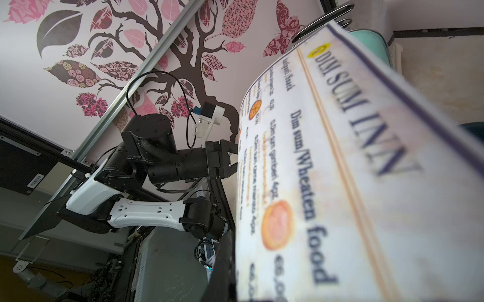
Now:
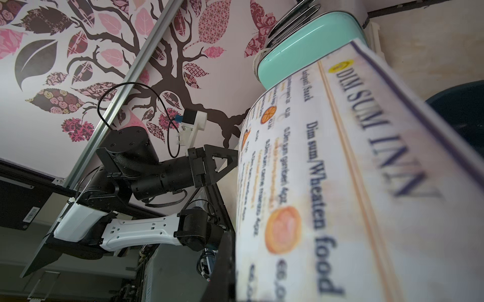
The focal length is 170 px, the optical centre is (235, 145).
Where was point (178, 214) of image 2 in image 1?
[184, 202]
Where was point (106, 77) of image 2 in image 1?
[126, 57]
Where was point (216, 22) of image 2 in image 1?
[241, 17]
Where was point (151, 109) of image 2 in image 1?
[165, 94]
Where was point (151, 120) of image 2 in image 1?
[163, 105]
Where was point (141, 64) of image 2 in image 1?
[162, 48]
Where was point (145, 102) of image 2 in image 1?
[160, 87]
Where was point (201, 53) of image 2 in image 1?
[222, 47]
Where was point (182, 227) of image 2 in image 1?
[187, 214]
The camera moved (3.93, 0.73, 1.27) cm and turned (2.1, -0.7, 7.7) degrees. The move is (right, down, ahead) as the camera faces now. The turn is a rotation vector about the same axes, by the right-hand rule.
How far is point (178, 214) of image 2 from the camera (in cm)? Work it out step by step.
Same point in image 1: (184, 202)
Lens distortion: small
Corrected for the turn = (184, 202) rotated by (-2.1, 0.7, -7.7) degrees = (194, 215)
Shift in x = 194 - 178 = 16 px
Pixels from centre = 194 - 235 = -41 px
Depth = (focal length · move right - pixels from centre · move ahead) / shift = (170 · 3.93 - (-41) · 1.27) / 16 = (668.1 - (-52.07)) / 16 = 720.17 / 16 = 45.0 cm
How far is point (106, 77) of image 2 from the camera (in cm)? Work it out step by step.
Same point in image 1: (126, 57)
Lens distortion: small, but non-square pixels can throw off triangulation
Depth ≈ 53.7 cm
